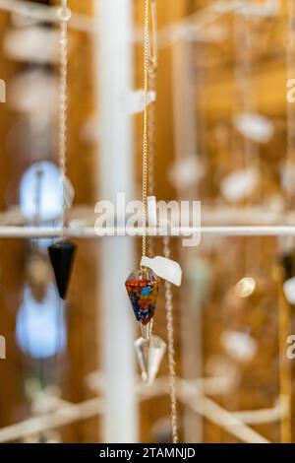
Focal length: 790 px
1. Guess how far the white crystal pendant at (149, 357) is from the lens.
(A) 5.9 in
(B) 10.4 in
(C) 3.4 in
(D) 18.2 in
D
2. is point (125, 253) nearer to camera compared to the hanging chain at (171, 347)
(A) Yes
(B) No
B
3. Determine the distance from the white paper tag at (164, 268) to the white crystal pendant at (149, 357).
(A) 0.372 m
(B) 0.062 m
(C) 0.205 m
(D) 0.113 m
B
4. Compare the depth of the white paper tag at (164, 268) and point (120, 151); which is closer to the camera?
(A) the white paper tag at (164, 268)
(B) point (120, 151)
A
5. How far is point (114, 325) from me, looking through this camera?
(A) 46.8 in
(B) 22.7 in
B
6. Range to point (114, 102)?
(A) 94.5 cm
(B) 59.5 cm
B
